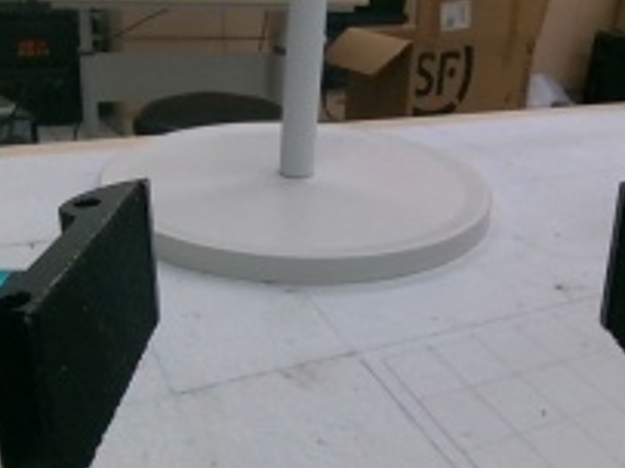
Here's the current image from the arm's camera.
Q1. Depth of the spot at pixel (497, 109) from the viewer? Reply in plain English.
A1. Measured from the camera, the spot at pixel (497, 109) is 2018 millimetres away.

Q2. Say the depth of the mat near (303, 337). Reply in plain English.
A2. The camera's distance to the mat near (303, 337) comes out to 243 millimetres.

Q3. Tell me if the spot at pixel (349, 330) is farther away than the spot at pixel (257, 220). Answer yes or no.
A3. no

